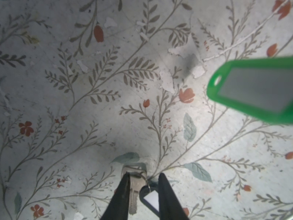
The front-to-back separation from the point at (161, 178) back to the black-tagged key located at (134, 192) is 1 inch.
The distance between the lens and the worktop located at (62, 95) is 4 inches.
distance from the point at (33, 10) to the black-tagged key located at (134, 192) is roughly 6 inches
